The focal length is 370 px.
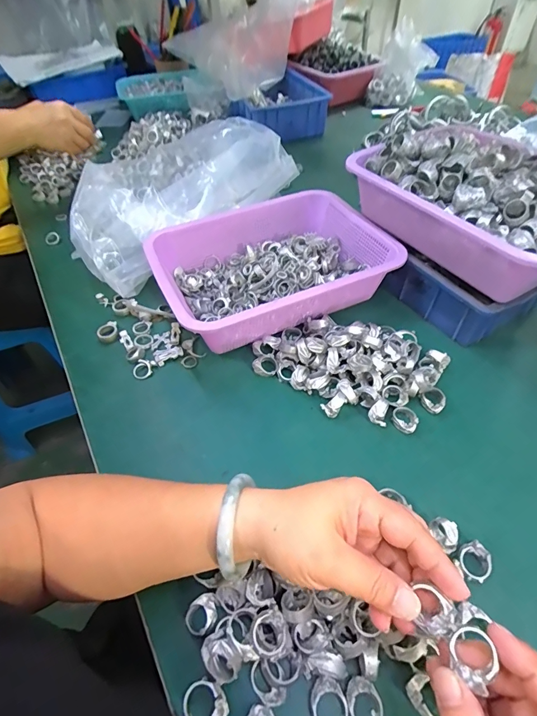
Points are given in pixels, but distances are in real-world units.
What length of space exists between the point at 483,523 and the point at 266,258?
402 mm

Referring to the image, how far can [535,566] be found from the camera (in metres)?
0.310

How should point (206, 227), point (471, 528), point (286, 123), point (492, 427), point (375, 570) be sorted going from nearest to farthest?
point (375, 570) < point (471, 528) < point (492, 427) < point (206, 227) < point (286, 123)

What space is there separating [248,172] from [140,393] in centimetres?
40.3

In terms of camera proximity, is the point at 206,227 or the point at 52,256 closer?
the point at 206,227

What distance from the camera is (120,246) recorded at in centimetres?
54.4

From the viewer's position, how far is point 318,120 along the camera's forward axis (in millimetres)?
913

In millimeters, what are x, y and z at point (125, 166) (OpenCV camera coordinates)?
(-227, -305, 588)

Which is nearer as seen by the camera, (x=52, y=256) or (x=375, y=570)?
(x=375, y=570)

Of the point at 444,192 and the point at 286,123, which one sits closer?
the point at 444,192

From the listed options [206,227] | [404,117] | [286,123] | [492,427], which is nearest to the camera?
[492,427]

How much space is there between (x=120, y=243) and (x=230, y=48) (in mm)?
582

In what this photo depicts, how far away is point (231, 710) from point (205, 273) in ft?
1.546

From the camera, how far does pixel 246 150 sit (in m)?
0.598

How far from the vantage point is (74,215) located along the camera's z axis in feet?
1.766

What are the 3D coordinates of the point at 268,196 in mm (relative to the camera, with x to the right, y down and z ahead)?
(0, -259, 592)

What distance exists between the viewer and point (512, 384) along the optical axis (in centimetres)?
43.1

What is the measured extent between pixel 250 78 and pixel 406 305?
0.739 metres

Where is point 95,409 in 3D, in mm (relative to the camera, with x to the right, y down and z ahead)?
(-194, 58, 416)

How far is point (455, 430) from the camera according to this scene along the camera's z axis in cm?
39.4

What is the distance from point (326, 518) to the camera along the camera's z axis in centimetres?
21.5

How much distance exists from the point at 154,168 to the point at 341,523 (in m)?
0.605

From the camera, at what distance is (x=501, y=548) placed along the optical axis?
1.049 feet
